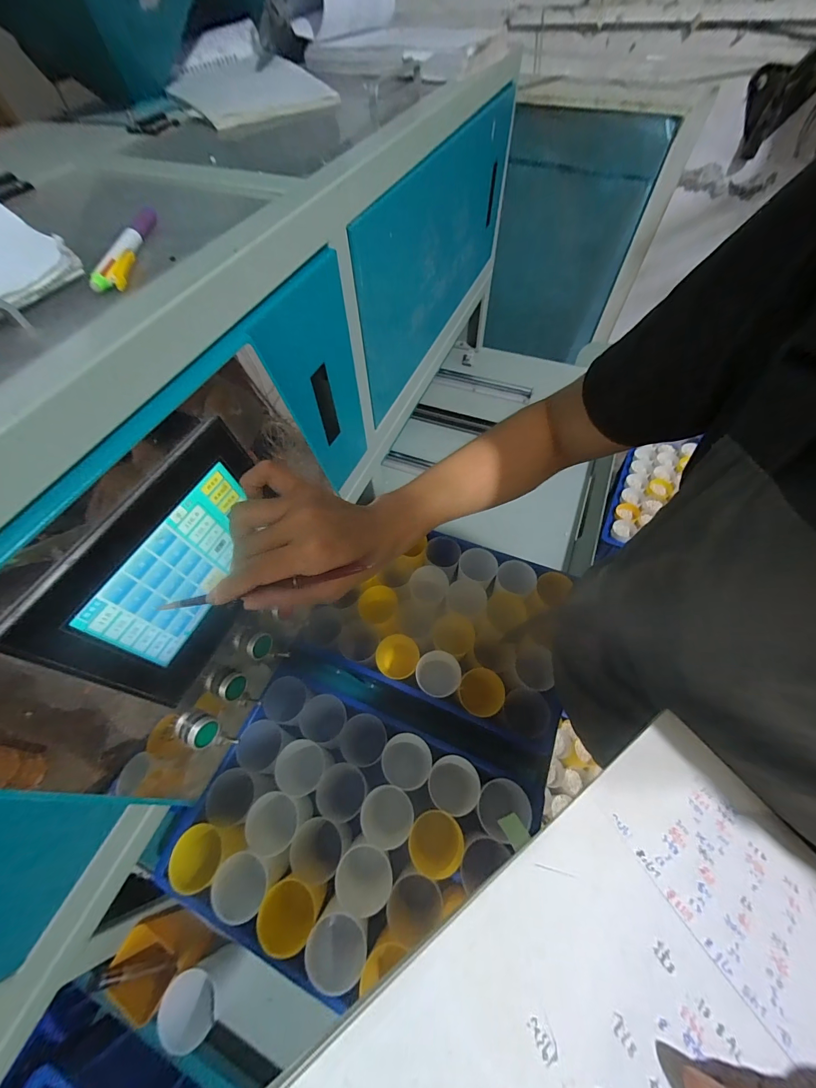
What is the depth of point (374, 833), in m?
0.444
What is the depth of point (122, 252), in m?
0.302
